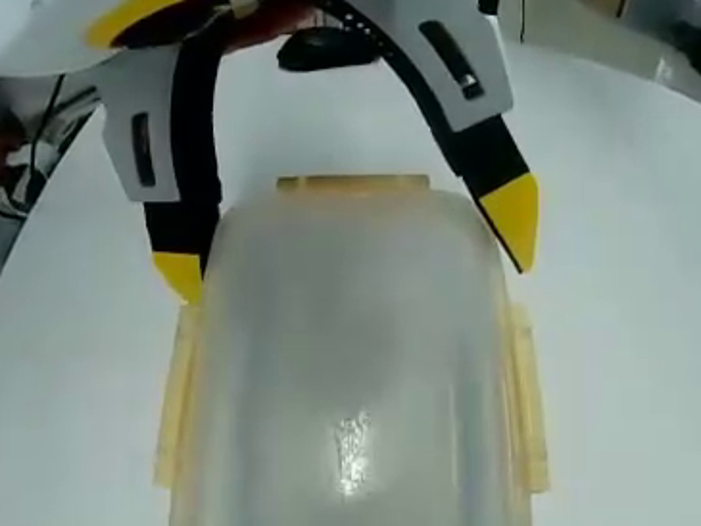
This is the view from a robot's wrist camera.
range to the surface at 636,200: 26.8 cm
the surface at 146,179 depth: 12.9 cm
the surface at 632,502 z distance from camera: 14.3 cm
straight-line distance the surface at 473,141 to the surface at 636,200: 24.7 cm
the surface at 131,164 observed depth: 12.5 cm
